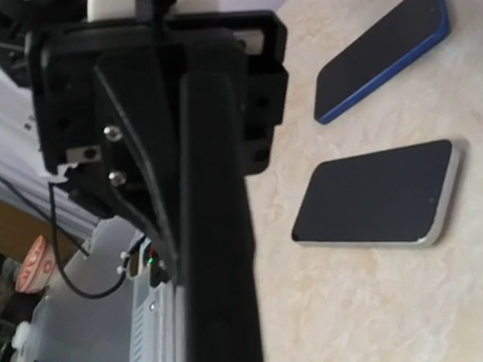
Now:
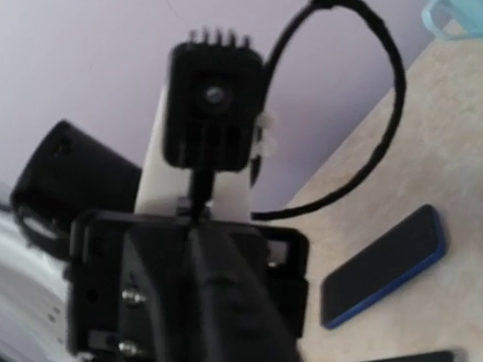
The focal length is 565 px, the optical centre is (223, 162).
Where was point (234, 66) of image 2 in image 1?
moved
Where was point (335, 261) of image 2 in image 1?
[332, 51]
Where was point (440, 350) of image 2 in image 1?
[439, 139]
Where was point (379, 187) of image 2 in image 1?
out of view
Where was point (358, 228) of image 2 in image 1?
[358, 14]
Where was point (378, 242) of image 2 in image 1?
[377, 26]
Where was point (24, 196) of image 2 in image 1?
moved
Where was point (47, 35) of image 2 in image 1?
out of view
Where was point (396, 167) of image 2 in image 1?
out of view
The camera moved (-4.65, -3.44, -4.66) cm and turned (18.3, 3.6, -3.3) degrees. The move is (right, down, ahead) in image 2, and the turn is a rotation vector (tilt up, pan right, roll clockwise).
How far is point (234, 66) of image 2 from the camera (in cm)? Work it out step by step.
Same point in image 1: it moved, so can't triangulate
Depth by eye ≈ 20.1 cm
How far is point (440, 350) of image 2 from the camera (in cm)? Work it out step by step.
Same point in image 1: (439, 139)
Lens distortion: too large to triangulate
Depth by eye ≈ 39.7 cm
